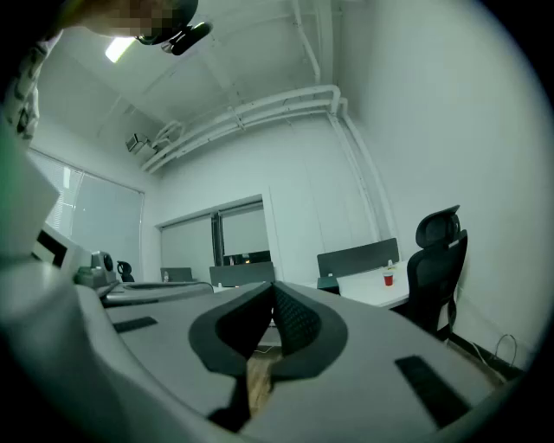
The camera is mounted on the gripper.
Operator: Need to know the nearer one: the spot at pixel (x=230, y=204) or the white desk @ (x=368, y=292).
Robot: white desk @ (x=368, y=292)
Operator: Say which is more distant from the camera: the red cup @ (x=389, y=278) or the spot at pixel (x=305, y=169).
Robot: spot at pixel (x=305, y=169)
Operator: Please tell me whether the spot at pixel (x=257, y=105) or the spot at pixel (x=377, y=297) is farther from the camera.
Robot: spot at pixel (x=257, y=105)
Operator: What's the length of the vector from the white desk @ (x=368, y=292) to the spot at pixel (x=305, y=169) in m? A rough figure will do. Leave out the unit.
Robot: 1.3
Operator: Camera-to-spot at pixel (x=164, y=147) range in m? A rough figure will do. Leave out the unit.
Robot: 1.8
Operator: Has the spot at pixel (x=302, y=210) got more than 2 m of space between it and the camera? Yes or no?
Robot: no
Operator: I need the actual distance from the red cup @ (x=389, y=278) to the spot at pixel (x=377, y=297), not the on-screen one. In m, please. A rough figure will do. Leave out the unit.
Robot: 0.2
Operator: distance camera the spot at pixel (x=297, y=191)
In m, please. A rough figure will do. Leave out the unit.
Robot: 1.4
